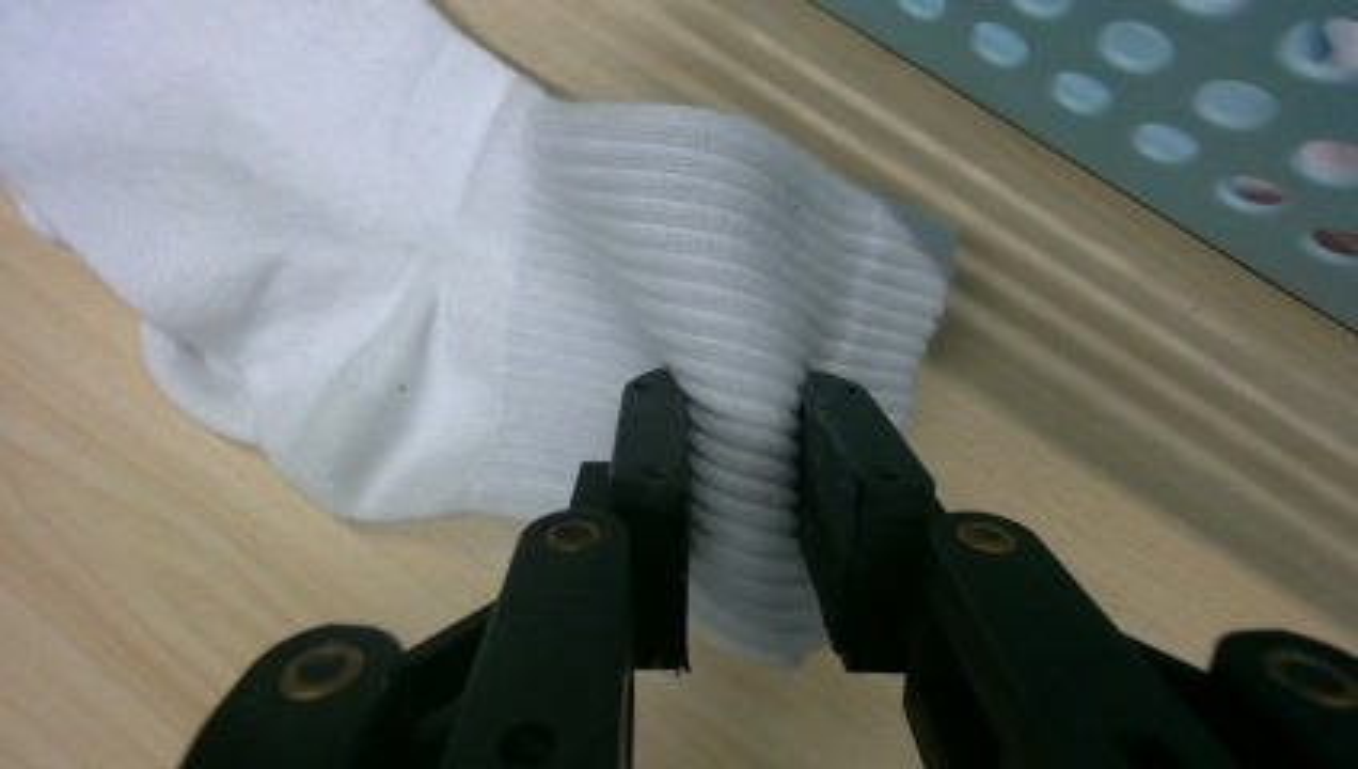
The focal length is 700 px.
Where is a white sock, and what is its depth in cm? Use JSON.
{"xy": [411, 248], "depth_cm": 11.6}
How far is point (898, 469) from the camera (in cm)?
7.5
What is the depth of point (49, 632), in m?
0.150
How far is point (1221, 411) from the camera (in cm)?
12.8
